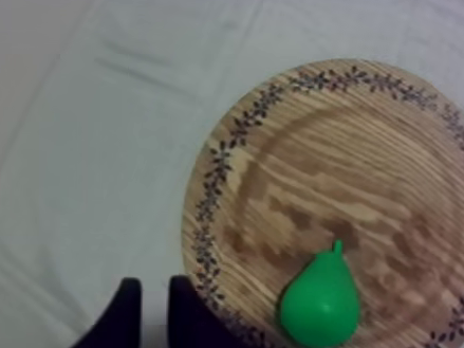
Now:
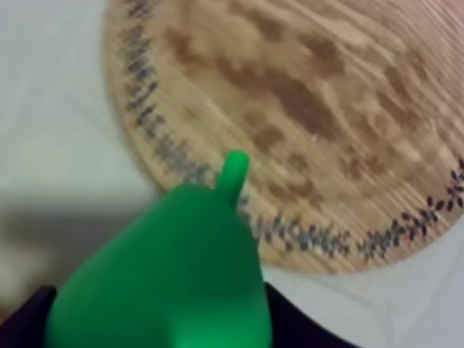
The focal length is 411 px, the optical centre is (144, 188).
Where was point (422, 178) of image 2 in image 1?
[426, 318]
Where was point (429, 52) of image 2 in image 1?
[429, 214]
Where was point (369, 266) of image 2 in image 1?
out of view
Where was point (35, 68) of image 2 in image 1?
[131, 255]
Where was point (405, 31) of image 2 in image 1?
[407, 201]
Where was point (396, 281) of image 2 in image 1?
out of view
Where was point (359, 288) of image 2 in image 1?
out of view
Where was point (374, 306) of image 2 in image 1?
out of view
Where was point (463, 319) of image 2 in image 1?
out of view
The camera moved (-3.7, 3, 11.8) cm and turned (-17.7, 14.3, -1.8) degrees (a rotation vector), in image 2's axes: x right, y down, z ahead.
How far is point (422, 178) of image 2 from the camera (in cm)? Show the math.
Match in image 1: (426, 318)
Lens distortion: too large to triangulate
Estimated depth ≈ 25.7 cm
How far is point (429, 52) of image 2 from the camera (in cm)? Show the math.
Match in image 1: (429, 214)
Lens distortion: too large to triangulate
Estimated depth ≈ 24.4 cm
